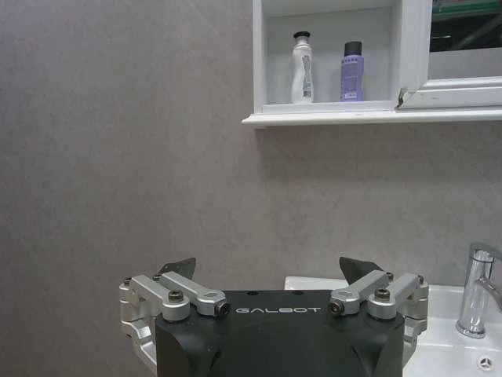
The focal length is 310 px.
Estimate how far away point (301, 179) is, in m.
0.717
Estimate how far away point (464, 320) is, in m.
0.620
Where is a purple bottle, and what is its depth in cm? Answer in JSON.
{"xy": [353, 63], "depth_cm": 59.1}
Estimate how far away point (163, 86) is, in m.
0.751
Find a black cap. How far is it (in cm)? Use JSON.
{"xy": [353, 47], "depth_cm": 59.2}
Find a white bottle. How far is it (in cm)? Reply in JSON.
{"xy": [302, 88], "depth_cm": 61.7}
